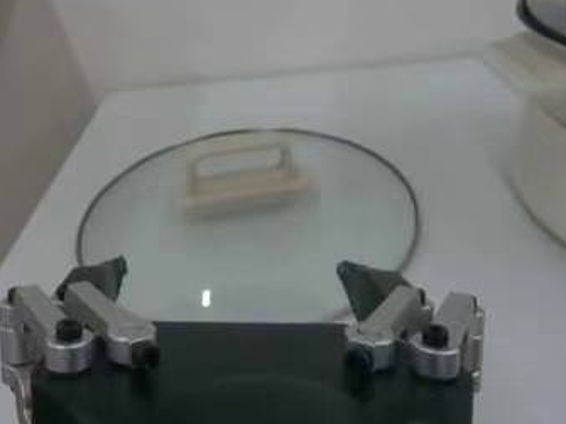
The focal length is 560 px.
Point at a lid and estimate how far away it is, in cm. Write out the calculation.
Pixel: (237, 215)
Opposite edges: (81, 226), (418, 226)
Span in pixels = 418 - 81 = 337 px
Actual span: about 27.7 cm
Distance = focal length * actual span / span in pixels = 560 * 27.7 / 337 = 46.0 cm
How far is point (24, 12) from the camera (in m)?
0.719
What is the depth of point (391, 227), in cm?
42.9
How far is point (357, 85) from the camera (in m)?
0.668
